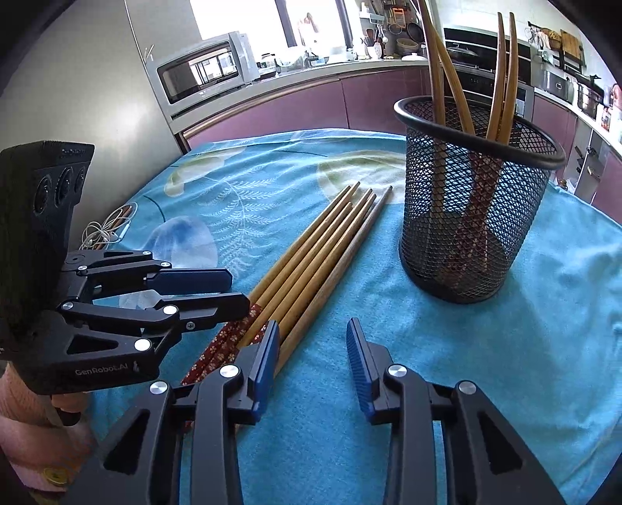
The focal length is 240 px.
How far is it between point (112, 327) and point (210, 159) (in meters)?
0.378

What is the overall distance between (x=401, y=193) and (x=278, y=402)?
192mm

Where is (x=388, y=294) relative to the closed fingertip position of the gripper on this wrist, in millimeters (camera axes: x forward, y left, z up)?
(10, -45, 21)

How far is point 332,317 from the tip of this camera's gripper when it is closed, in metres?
0.016

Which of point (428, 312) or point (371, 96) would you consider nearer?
point (428, 312)

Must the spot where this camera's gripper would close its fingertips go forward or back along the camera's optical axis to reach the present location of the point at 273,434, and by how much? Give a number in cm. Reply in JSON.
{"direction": "back", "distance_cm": 3.0}

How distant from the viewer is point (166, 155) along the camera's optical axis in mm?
447

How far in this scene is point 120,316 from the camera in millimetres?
83

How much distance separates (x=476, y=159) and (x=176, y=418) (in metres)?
0.144

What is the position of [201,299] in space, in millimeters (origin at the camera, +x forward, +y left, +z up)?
(120, 61, -17)

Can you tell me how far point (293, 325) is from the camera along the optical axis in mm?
136

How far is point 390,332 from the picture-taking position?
124 millimetres

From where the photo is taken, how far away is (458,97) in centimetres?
9.3

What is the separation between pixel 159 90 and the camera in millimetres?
514

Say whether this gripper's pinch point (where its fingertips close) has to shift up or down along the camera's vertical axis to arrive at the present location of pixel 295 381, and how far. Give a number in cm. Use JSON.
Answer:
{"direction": "down", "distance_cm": 2.3}

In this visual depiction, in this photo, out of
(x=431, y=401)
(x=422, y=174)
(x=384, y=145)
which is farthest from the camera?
(x=384, y=145)

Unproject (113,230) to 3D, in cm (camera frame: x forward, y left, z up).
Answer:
(29.4, 33.3, 6.4)

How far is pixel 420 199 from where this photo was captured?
0.354 ft

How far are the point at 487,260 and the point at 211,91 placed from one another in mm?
962

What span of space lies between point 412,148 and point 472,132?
0.049 metres

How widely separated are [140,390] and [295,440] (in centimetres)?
12.0

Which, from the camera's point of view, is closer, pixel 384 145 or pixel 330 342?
pixel 330 342

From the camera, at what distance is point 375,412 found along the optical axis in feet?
0.212

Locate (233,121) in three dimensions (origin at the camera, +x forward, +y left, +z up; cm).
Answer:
(61.3, 24.6, 46.0)

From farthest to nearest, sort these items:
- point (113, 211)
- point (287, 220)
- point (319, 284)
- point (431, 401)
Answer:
point (113, 211) → point (287, 220) → point (319, 284) → point (431, 401)

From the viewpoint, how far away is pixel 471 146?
0.059 metres

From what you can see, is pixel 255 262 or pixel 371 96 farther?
pixel 371 96
